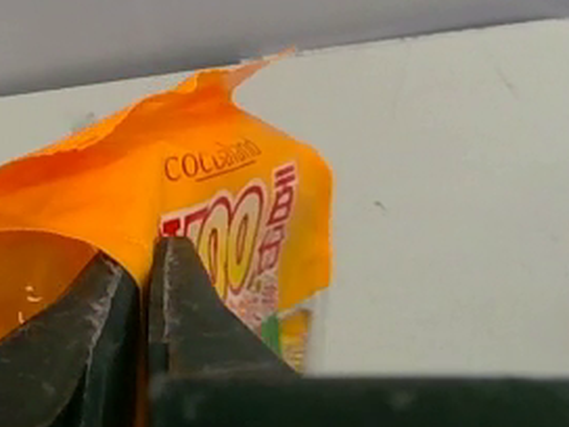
The orange pouch at pixel (x=233, y=212) sits 0.171 meters from the camera.
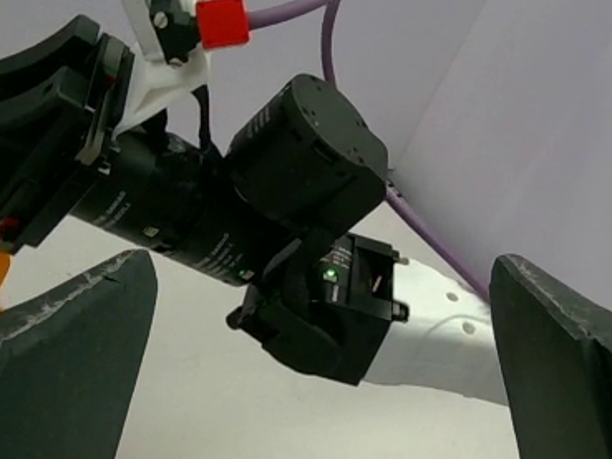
The spot at pixel (x=40, y=216) sits 0.289 meters from the camera.
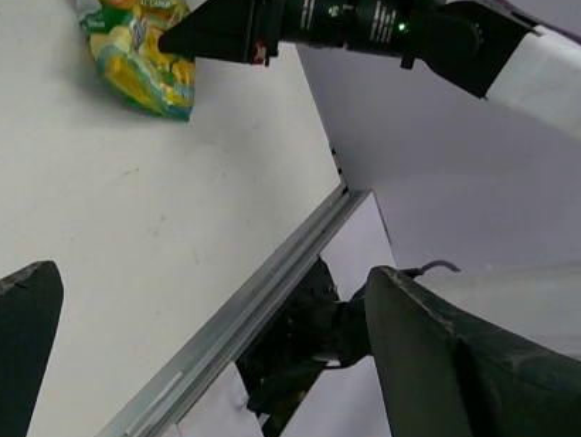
The spot at pixel (x=564, y=138) sits 0.691 meters from the camera.
